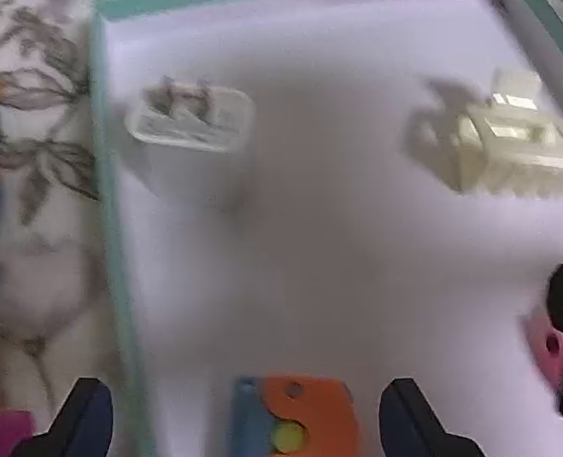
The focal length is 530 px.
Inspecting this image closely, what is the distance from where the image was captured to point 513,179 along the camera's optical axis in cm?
20.4

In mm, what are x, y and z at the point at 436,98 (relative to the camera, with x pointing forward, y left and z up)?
(240, -75, 63)

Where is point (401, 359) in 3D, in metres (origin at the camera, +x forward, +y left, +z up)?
(0.186, -0.045, -0.048)

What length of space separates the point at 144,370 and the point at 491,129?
164 millimetres

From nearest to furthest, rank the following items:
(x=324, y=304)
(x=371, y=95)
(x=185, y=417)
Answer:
(x=185, y=417) < (x=324, y=304) < (x=371, y=95)

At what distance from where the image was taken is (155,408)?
174mm

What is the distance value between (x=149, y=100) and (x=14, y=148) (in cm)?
8.9

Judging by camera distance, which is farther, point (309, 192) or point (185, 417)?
point (309, 192)

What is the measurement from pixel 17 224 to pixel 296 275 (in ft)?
0.396

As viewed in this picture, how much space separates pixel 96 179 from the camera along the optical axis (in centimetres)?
21.6

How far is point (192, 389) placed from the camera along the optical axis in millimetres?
179

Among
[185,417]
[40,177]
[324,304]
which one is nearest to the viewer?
[185,417]

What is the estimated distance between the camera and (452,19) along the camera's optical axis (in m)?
0.267

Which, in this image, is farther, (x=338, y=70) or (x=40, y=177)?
(x=338, y=70)

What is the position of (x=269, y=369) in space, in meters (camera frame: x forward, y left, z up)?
(0.183, 0.004, -0.050)

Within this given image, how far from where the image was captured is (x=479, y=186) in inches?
8.33

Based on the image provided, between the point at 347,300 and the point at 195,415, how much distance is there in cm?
7.0

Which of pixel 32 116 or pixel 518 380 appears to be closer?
pixel 518 380

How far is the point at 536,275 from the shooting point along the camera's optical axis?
0.204 meters

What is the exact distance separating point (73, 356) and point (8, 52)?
17.4 centimetres

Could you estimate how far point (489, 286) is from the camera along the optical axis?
20.0 centimetres

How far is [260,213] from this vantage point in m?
0.210
